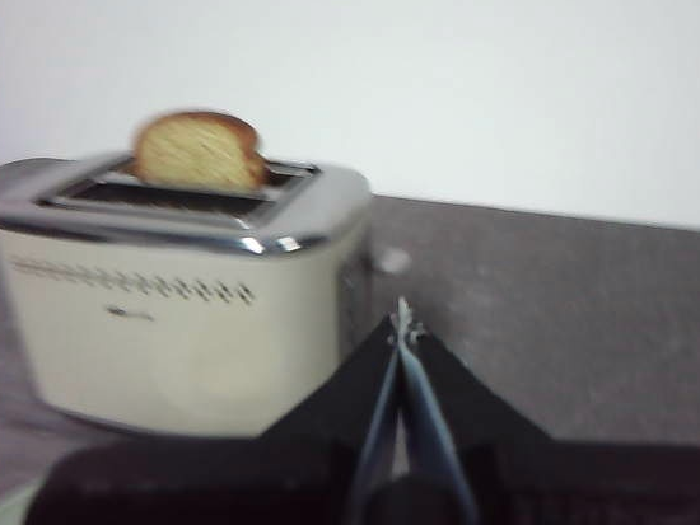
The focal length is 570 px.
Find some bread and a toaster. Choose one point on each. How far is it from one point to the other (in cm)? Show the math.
Bread: pixel (183, 149), depth: about 41.5 cm
Toaster: pixel (190, 312), depth: about 35.3 cm
Difference across the image: about 11.1 cm
Depth difference = 41.5 - 35.3 = 6.2 cm
Total distance = sqrt(difference across the image^2 + depth difference^2) = sqrt(11.1^2 + 6.2^2) = 12.7 cm
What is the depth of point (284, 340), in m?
0.356
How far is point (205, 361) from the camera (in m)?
0.368
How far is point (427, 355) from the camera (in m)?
0.108
